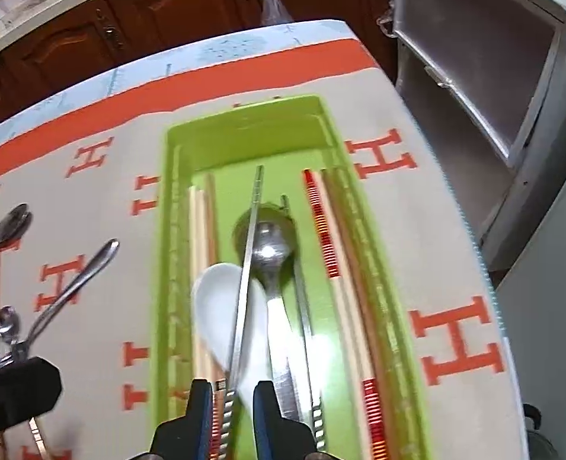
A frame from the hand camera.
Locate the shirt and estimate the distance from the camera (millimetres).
Not in this picture
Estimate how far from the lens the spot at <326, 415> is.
169mm
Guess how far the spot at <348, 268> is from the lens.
215mm
